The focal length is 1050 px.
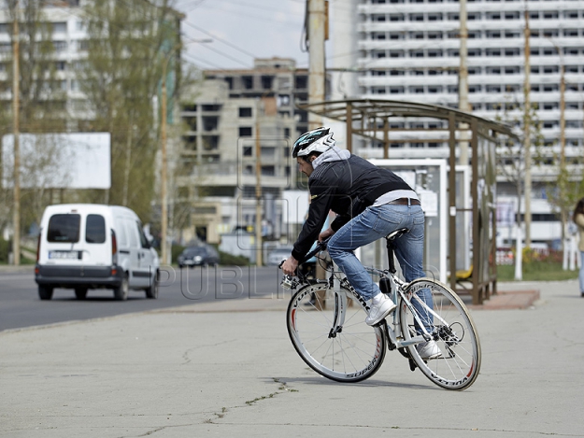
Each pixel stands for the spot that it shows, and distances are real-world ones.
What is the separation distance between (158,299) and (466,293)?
8.10m

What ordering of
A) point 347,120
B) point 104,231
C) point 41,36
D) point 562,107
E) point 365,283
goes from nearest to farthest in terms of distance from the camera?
point 365,283, point 347,120, point 104,231, point 562,107, point 41,36

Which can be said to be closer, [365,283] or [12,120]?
[365,283]

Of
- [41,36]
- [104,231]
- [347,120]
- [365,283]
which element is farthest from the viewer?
[41,36]

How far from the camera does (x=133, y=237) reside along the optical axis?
895 inches

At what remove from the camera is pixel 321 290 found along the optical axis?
24.6ft

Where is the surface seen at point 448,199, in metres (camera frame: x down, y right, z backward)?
(-0.32, 2.56, -17.13)

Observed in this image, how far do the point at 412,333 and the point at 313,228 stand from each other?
960 mm

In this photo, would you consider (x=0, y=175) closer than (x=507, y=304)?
No

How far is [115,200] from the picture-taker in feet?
190

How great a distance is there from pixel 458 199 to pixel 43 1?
175 feet

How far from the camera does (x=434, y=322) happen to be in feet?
22.5

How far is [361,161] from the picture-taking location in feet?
23.4

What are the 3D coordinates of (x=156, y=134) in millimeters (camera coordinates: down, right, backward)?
(-4829, -7779, -60081)

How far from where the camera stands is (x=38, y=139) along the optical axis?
51972 mm

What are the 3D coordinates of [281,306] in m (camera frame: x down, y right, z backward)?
(1.37, -0.16, -16.38)

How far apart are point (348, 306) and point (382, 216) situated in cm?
89

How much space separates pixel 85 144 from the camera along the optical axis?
54.1 meters

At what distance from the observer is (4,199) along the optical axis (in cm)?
5029

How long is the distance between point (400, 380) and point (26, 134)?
47.4m

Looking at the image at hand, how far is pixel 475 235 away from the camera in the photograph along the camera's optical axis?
49.2ft

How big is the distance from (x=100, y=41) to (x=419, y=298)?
55160 mm
